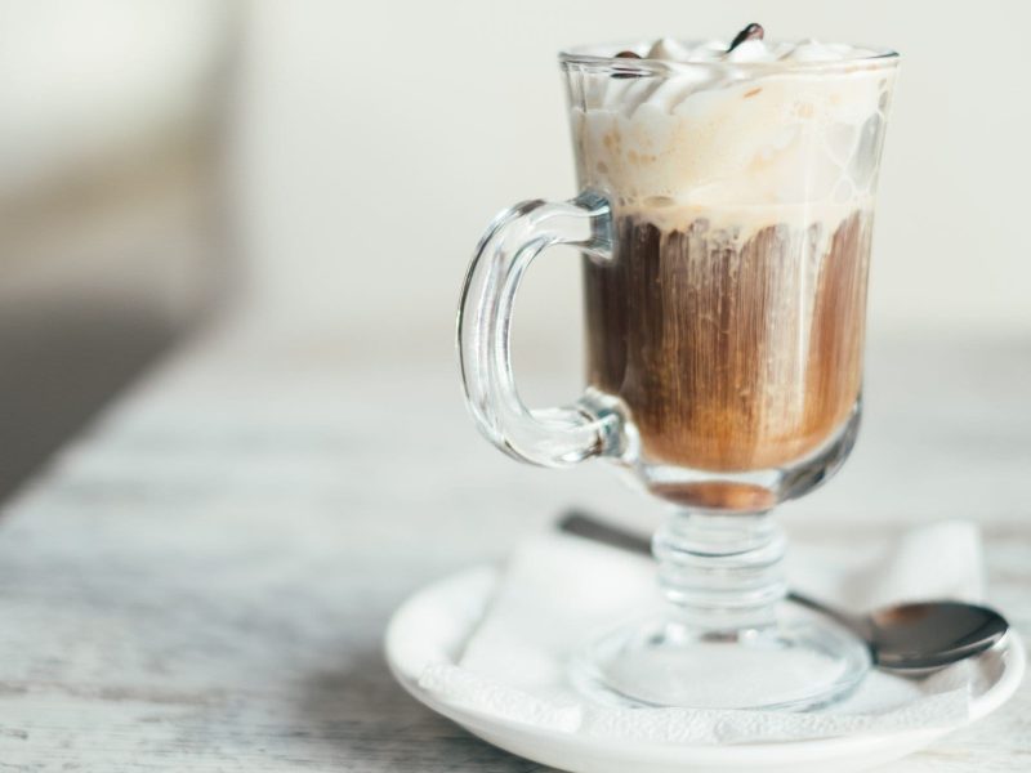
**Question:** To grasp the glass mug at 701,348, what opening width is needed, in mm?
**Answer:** around 92 mm

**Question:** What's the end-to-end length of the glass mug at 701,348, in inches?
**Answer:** around 5.8 in

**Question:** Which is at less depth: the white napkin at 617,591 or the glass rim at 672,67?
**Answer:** the glass rim

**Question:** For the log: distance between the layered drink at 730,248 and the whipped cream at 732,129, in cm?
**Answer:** around 2.7 cm

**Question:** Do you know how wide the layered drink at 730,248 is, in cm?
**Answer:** around 6.4 cm

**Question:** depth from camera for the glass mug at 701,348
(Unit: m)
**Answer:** around 0.474 m

